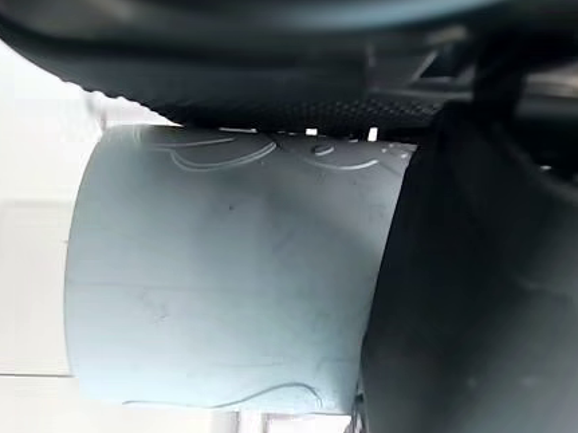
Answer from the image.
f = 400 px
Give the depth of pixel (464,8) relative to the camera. 4.4 centimetres
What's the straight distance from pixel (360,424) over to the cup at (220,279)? 3.7 centimetres
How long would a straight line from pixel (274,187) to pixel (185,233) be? 1.9 centimetres
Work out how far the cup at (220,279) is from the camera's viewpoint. 7.5 centimetres
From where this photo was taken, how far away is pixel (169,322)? 7.5 centimetres
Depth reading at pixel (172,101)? 7.1 centimetres
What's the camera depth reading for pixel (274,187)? 8.0 centimetres
